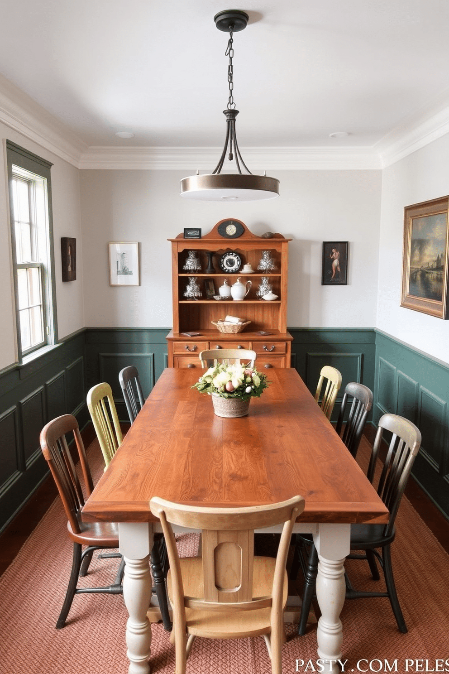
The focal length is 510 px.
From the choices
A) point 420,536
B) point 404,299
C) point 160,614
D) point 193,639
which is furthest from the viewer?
point 404,299

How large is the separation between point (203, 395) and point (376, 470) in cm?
174

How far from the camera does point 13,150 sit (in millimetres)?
3408

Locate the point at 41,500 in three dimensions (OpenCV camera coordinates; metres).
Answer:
(-1.32, 1.18, 3.67)

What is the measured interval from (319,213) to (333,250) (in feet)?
1.31

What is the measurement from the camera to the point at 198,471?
2.15 meters

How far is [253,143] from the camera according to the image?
474 centimetres

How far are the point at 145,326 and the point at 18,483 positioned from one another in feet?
7.27

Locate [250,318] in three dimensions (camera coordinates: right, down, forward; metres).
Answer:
(0.26, -0.19, 5.20)

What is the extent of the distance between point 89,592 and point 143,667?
47cm

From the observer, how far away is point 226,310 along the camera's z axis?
522cm

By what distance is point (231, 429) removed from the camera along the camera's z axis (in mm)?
2660

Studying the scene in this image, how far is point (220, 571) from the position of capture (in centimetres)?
171

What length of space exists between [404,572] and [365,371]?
106 inches

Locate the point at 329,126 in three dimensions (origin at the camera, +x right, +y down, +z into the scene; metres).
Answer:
(0.85, -1.71, 4.14)

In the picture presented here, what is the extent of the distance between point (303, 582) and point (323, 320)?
3029 millimetres

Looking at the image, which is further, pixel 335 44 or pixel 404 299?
pixel 404 299

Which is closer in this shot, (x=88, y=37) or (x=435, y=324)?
(x=88, y=37)

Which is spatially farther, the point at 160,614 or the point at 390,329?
the point at 390,329

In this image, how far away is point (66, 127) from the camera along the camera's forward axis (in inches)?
164

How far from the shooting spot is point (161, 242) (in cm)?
516

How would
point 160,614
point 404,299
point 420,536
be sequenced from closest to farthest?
point 160,614
point 420,536
point 404,299

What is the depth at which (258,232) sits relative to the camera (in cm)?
511
